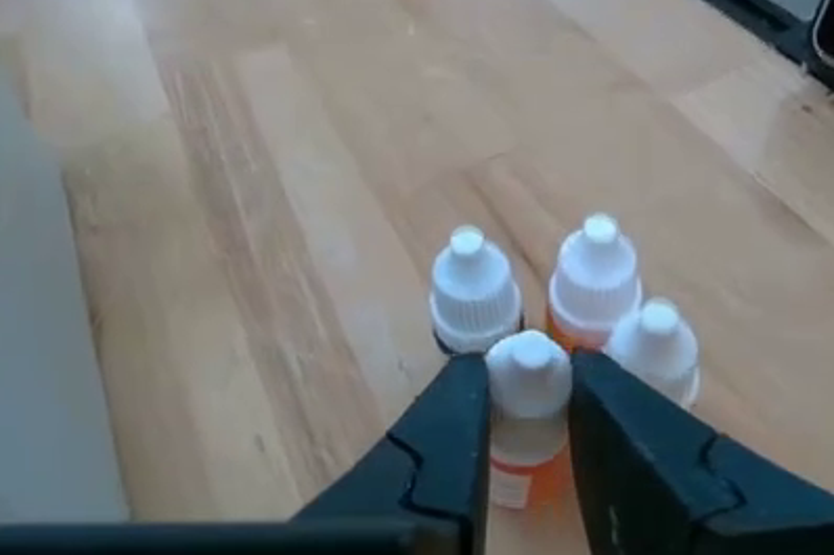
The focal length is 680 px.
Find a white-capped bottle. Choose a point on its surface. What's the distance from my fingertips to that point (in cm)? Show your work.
Where the fingertips would meet: pixel (521, 370), depth ≈ 11.0 cm
White-capped bottle: pixel (650, 348), depth ≈ 10.7 cm
Forward = object depth - fingertip depth = 10.7 - 11.0 = -0.3 cm
Right of the fingertips ≈ 2.0 cm
Down from the fingertips ≈ -0.4 cm
Distance = √(forward² + right² + down²) = √((-0.3)² + 2.0² + (-0.4)²) = 2.1 cm
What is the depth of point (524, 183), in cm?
19.4
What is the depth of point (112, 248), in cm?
19.6
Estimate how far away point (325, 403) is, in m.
0.157
